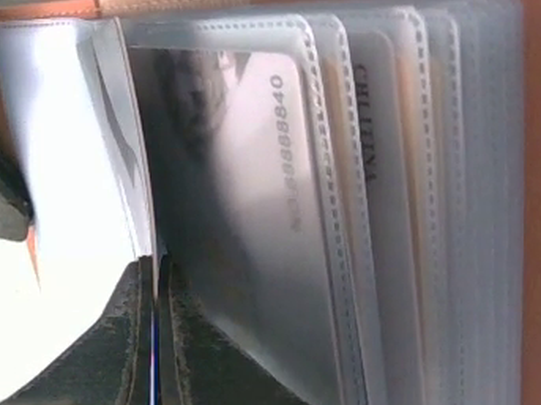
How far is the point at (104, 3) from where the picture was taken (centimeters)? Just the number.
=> 15.3
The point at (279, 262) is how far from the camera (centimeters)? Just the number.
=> 13.0
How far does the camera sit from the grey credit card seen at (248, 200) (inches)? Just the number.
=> 5.1
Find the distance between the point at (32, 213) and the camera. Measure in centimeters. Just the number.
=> 19.1
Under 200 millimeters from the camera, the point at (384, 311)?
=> Yes.
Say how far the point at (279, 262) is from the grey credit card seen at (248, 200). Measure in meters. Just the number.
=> 0.013
